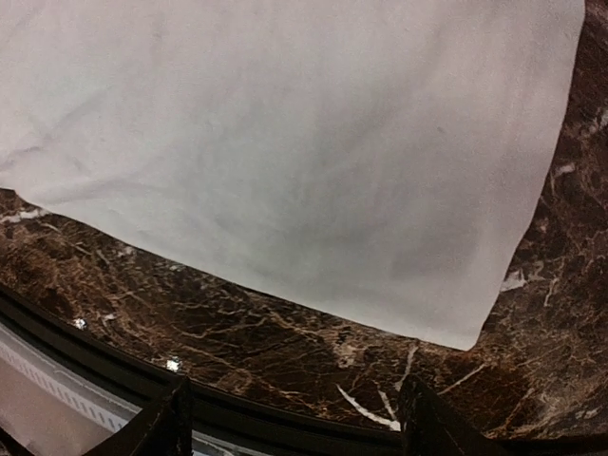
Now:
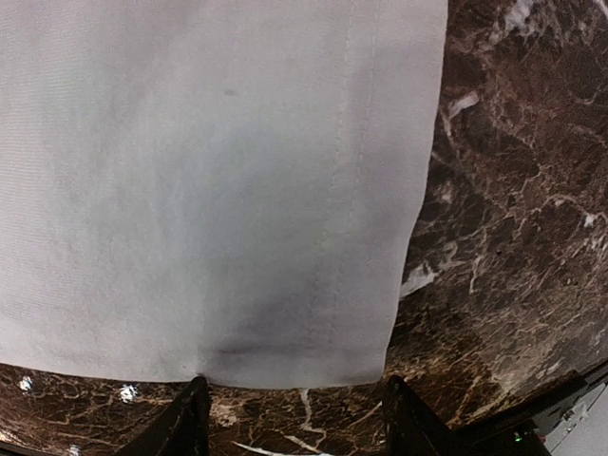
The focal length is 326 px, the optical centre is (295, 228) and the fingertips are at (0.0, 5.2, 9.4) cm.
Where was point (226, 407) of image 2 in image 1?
[352, 348]
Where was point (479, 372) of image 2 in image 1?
[534, 384]
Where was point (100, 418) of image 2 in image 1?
[238, 337]
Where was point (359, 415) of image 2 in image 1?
[439, 388]
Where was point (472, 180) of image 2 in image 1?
[561, 221]
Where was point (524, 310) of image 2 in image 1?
[580, 338]
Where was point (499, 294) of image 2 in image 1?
[564, 315]
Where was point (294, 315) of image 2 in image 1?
[432, 280]
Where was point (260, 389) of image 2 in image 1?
[386, 336]
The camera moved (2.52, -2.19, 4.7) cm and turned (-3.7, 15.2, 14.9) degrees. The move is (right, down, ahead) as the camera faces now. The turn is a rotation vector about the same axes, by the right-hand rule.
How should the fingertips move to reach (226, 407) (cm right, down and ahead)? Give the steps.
Match in image 1: (352, 348)
Lens distortion: too large to triangulate
Depth by eye ≈ 10.5 cm
Right of the camera ≈ -2.5 cm
Down from the camera ≈ 6.5 cm
From the fingertips = (right, down, depth) - fingertips = (-2.5, 6.5, 10.5) - (0.0, 5.2, 9.4) = (-2.5, 1.3, 1.1) cm
Between the fingers? maybe
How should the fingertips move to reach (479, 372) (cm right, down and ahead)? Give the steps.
Match in image 1: (534, 384)
Lens distortion: noticeable, but triangulation still works here
Corrected for the turn = (534, 384) rotated by (3.7, -15.2, -14.9) degrees = (441, 294)
Parallax in y = 294 - 372 = -78 px
Pixels from centre = 294 - 228 = 66 px
Depth = (focal length × move down - pixels from centre × move ahead) / parallax = (326 × (-2.19) - 66 × 4.7) / (-78) = (-713.94 - 310.2) / (-78) = -1024.14 / (-78) = 13.1 cm
Right of the camera ≈ 9.0 cm
Down from the camera ≈ 7.0 cm
From the fingertips = (right, down, depth) - fingertips = (9.0, 7.0, 13.1) - (0.0, 5.2, 9.4) = (9.0, 1.8, 3.7) cm
Between the fingers? no
